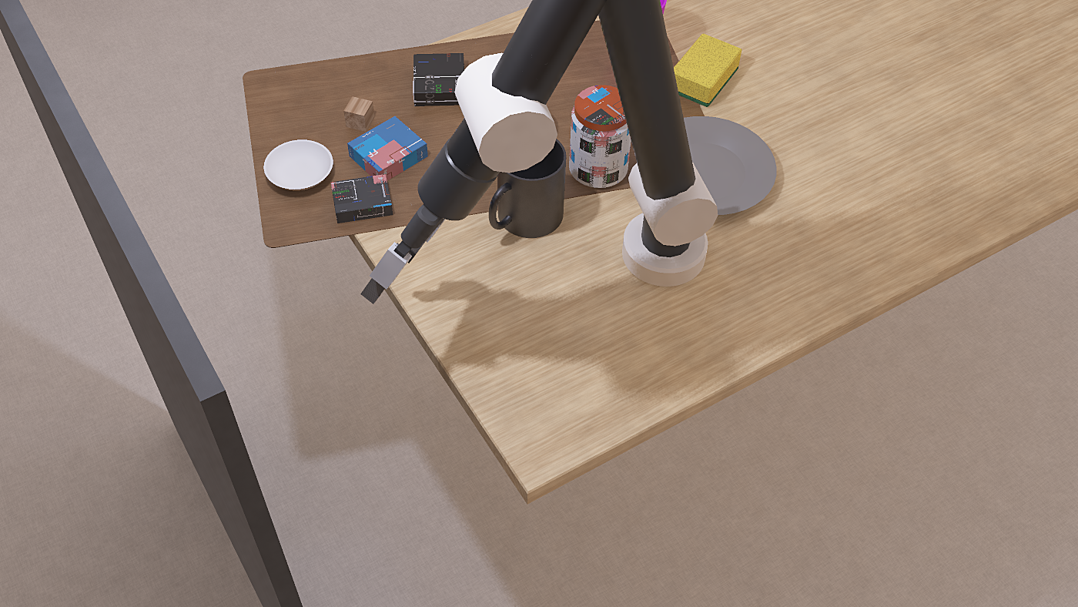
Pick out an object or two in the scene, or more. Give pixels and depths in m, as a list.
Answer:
- jar (599,138): 1.525 m

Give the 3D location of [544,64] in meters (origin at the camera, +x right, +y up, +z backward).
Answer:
(0.005, 0.233, -1.144)

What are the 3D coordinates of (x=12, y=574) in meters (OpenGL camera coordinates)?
(-0.874, -0.450, -1.954)

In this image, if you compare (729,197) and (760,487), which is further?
(760,487)

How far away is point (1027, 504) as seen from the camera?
6.764 feet

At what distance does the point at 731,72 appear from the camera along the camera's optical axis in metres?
1.735

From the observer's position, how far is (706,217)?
1426mm

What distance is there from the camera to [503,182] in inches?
58.72

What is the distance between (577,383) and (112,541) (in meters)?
1.009

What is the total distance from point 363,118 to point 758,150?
1.814 ft

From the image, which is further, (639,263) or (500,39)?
(500,39)

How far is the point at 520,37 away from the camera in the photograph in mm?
1145

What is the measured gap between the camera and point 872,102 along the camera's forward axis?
1.721 m

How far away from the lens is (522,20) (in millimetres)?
1149

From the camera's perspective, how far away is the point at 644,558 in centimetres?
198.9

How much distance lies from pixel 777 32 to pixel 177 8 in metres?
1.637

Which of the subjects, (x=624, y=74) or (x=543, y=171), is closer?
(x=624, y=74)

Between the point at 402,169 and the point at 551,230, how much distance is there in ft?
0.758
